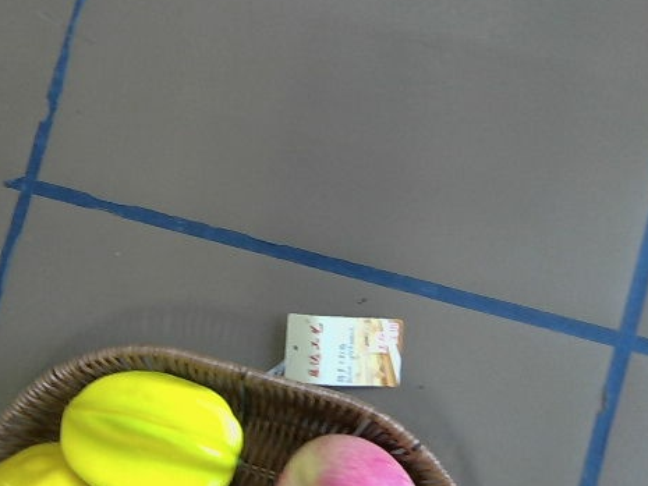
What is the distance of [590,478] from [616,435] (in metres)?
0.031

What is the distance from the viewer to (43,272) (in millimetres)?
434

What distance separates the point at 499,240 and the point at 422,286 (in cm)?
5.6

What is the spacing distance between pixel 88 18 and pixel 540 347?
0.370 m

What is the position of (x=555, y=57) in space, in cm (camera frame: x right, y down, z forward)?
(14.6, -11.7, 40.6)

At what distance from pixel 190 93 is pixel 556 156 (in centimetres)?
24.1

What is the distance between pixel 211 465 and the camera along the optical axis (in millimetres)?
352

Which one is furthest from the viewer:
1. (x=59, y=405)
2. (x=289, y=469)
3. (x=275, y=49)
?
(x=275, y=49)

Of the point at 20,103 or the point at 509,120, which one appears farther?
the point at 20,103

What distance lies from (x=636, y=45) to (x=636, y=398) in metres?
0.217

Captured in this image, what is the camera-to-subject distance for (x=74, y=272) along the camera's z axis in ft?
1.418

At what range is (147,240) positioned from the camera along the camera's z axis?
1.405 ft

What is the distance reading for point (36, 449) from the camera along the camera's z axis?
37.6 centimetres

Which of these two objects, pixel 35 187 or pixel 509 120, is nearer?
pixel 509 120

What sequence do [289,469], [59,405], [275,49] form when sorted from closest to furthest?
[289,469]
[59,405]
[275,49]

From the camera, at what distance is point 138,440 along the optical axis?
0.346 meters

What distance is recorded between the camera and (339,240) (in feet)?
1.362

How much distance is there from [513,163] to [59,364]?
325mm

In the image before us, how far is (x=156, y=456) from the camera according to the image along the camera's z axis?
13.69 inches

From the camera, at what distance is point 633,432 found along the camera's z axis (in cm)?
39.4

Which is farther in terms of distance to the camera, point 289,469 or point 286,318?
point 286,318

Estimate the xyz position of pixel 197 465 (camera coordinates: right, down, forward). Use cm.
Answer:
(-6.8, 12.0, 34.9)

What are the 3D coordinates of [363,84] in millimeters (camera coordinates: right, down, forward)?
(25, -104, 417)
